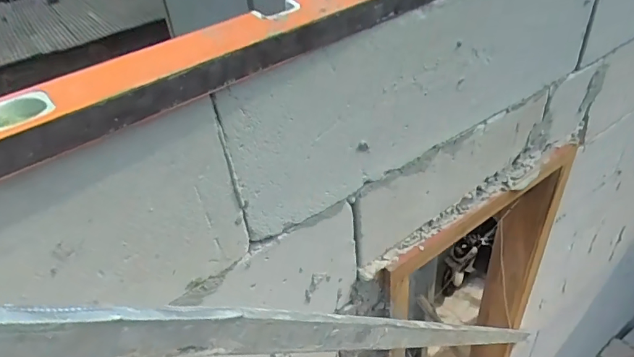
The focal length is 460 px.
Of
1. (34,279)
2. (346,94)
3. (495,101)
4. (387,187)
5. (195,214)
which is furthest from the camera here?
(495,101)

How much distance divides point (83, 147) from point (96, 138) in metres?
0.011

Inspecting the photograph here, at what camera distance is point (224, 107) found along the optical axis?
0.389 metres

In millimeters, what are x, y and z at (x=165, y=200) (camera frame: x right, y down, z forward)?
(-128, 19, 396)

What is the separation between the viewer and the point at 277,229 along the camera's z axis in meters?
0.504

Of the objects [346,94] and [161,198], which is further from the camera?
[346,94]

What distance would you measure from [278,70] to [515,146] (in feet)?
1.682

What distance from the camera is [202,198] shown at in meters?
0.420

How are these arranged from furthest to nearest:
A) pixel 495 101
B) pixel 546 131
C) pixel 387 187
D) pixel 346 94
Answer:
pixel 546 131 > pixel 495 101 > pixel 387 187 > pixel 346 94

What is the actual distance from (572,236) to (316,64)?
1141 mm

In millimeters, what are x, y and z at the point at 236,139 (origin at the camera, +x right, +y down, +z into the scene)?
(-70, -35, 412)

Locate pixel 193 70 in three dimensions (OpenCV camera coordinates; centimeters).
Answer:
(-9.0, -7.9, 34.0)

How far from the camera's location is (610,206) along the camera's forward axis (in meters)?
1.371

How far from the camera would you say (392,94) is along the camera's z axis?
1.668 ft

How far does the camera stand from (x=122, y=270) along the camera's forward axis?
0.404 m

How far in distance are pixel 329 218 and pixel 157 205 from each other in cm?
21.7

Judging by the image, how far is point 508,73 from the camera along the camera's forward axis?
0.652m

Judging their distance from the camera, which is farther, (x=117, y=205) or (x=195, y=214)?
(x=195, y=214)

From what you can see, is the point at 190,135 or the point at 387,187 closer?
the point at 190,135

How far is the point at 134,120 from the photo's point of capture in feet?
1.088

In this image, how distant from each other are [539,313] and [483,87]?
1.081 m

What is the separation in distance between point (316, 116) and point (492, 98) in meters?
0.318

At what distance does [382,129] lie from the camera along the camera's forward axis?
52.6 cm
